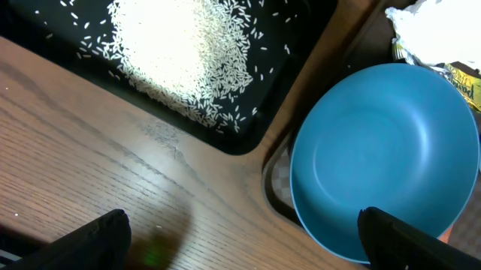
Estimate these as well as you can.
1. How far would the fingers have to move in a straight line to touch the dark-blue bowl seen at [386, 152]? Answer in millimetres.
256 millimeters
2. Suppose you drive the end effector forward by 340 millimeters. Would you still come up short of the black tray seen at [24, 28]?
no
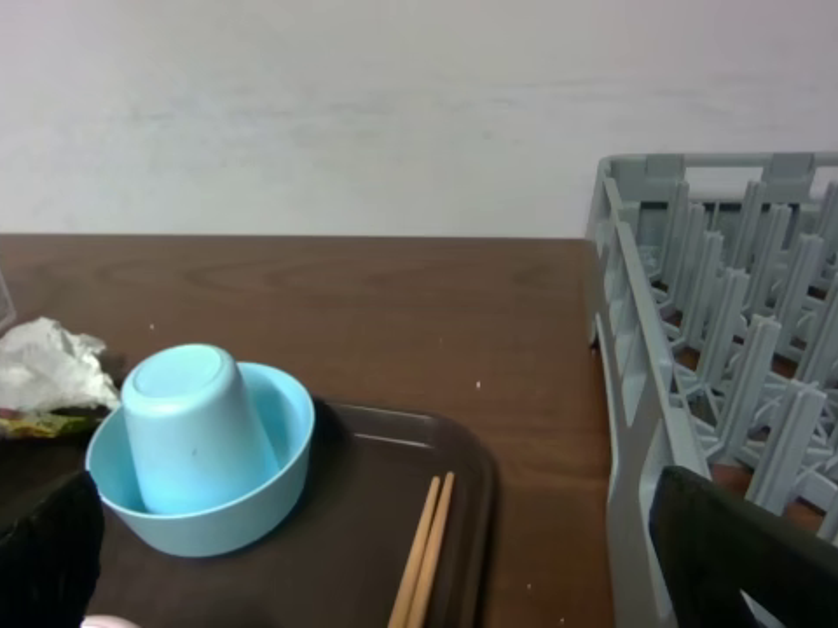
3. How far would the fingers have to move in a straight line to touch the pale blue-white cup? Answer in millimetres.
191 millimeters
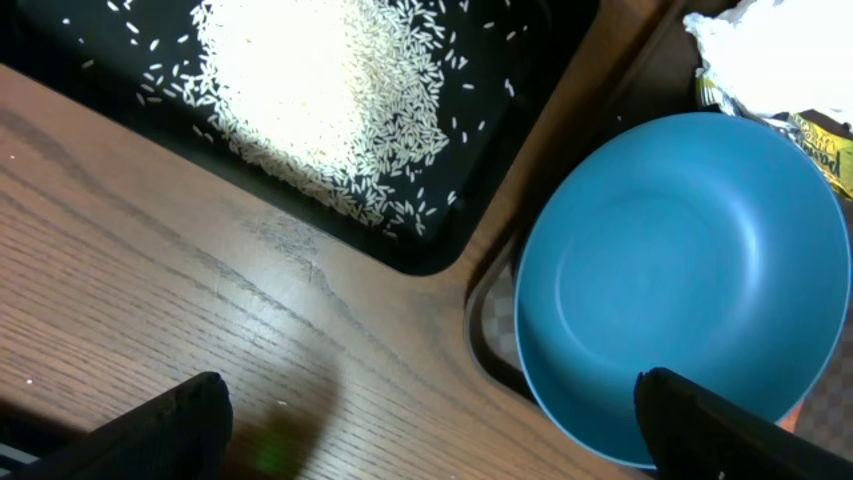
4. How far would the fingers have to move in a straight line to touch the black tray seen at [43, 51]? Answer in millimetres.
267 millimeters
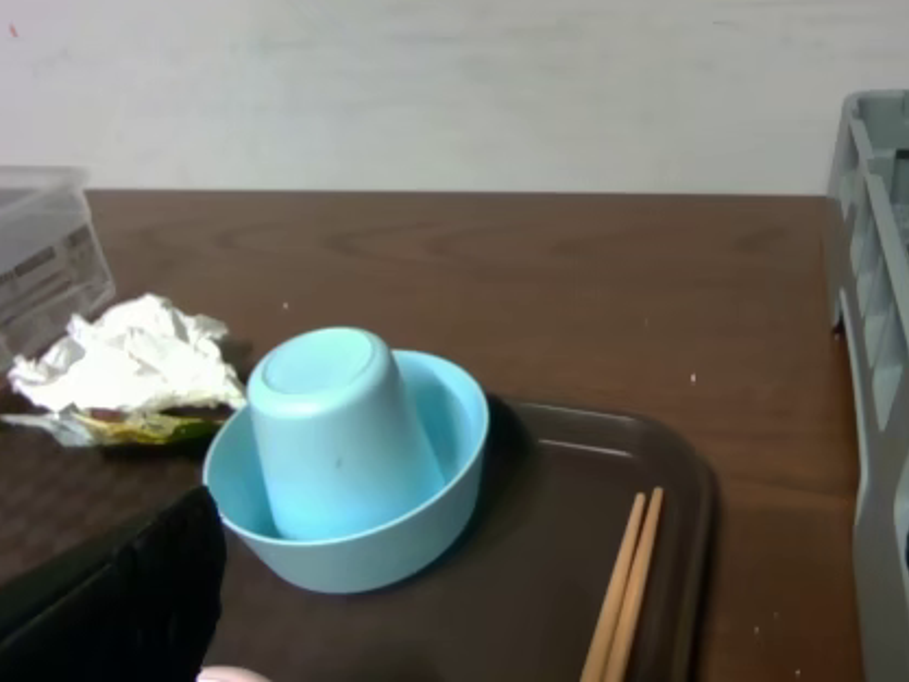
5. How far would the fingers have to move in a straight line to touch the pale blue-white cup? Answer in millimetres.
190 millimeters
